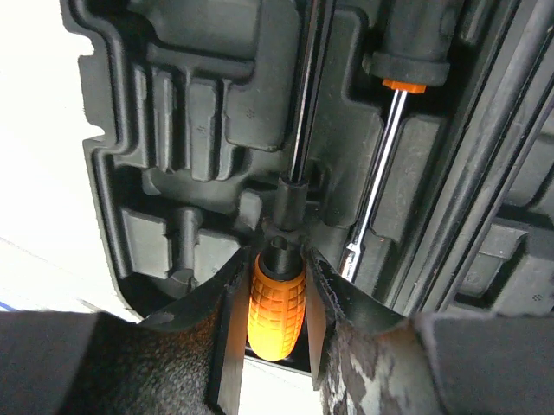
Q: From the jaws, how far left or right is the small screwdriver at [410, 62]?
A: 0.041 m to the right
Q: Still short of the small screwdriver at [410, 62] after the jaws advance 0.009 m straight ahead? Write 1 for yes and 0 for no.
A: 1
Q: Distance of the orange handle at [278, 303] from the gripper fingertips?
A: 0.025 m
